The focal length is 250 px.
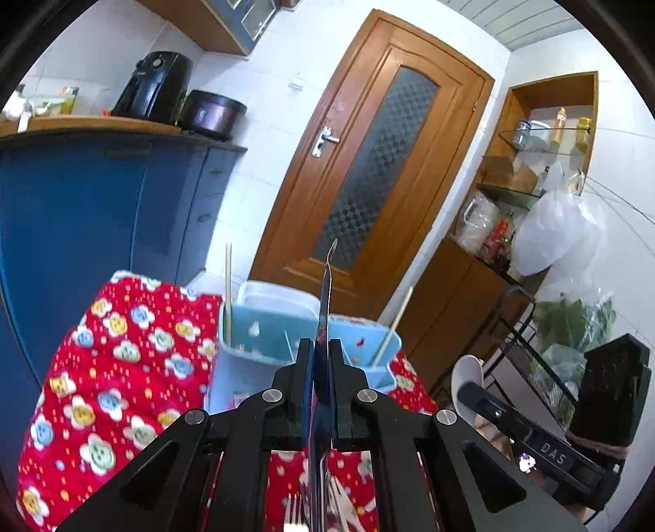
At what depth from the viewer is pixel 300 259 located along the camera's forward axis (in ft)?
4.81

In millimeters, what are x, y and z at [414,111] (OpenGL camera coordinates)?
(508, 927, -1098)

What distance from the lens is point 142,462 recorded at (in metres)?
0.04

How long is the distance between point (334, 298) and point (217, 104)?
1.25 m

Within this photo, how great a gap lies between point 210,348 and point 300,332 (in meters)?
0.16

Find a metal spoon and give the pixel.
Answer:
(325, 295)

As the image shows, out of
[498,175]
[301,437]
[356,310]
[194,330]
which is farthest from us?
[356,310]

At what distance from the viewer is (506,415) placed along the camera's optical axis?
0.396ft

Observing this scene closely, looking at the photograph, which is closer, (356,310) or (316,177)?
(316,177)

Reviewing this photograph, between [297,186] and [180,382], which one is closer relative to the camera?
[180,382]

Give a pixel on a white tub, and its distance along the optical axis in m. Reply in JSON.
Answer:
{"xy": [278, 295], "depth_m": 0.378}

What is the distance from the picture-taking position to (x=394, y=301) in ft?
5.17

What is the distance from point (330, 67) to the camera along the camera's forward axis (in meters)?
0.99

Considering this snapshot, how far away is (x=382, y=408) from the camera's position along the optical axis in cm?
7.4

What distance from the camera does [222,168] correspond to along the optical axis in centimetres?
106.5

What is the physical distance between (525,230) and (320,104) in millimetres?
1114

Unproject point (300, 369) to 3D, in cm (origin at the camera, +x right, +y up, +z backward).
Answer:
(-0.9, -3.5, -9.5)

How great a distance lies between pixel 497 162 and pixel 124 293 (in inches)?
56.66

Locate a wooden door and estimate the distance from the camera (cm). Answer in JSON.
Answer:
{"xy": [368, 163], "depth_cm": 123.7}

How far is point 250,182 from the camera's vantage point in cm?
127.0
